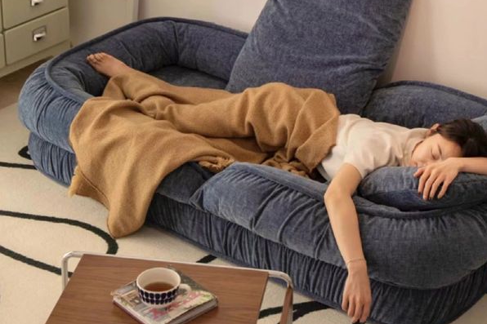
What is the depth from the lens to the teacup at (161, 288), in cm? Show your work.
Opposite edges: (135, 283), (181, 283)
Physical span across the view ~ 9.8 cm
Span in the image = 181 - 135 = 46 px
Focal length ~ 930 px
Depth = focal length * physical span / span in the image = 930 * 9.8 / 46 = 198.1 cm
